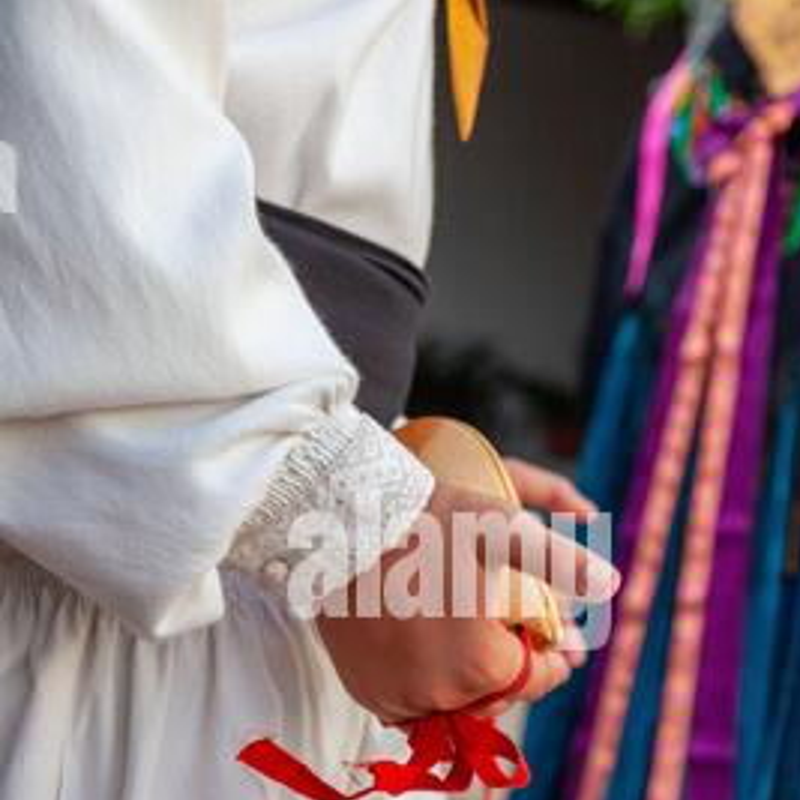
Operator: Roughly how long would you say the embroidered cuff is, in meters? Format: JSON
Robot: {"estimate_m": 0.09}
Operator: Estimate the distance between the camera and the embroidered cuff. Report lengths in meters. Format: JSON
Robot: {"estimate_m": 1.36}
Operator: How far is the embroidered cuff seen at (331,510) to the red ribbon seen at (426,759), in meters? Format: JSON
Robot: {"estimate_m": 0.13}
